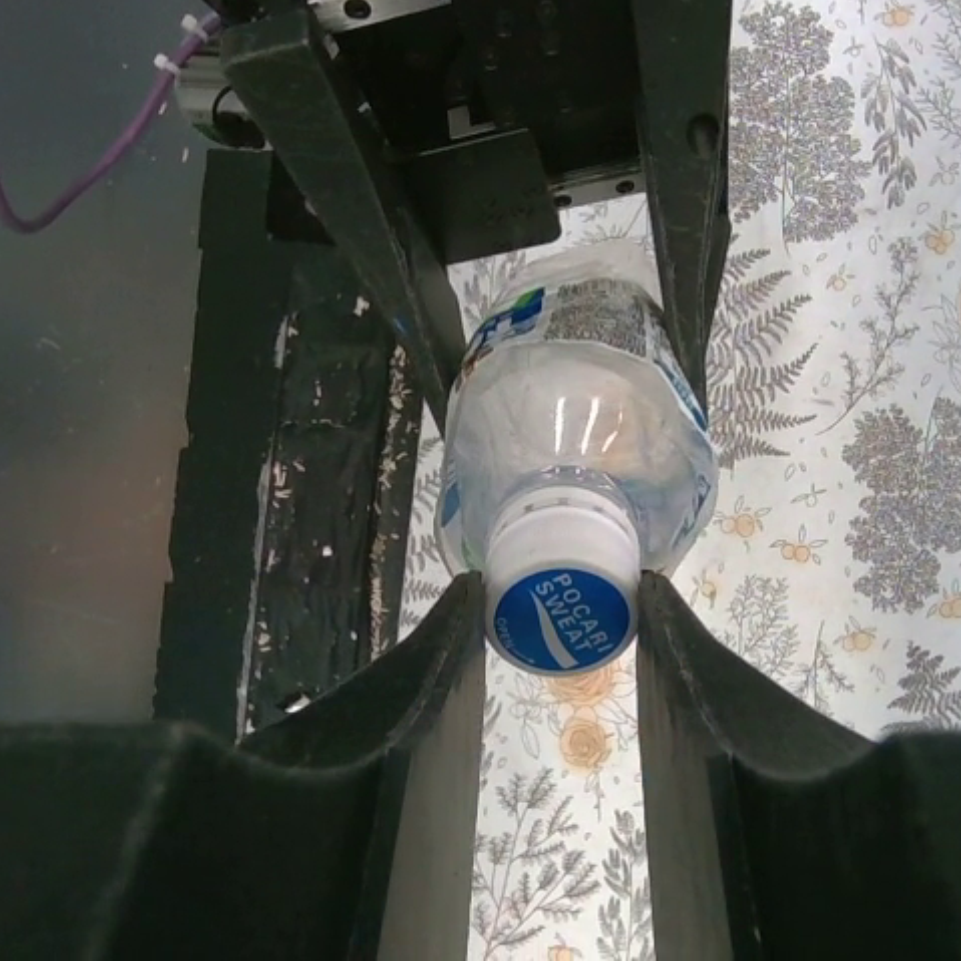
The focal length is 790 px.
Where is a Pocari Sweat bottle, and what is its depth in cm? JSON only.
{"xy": [580, 464], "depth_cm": 16.1}
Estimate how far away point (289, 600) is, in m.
0.468
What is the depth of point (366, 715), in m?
0.080
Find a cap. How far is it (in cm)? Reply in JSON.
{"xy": [562, 554], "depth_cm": 13.6}
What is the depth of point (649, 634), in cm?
11.6
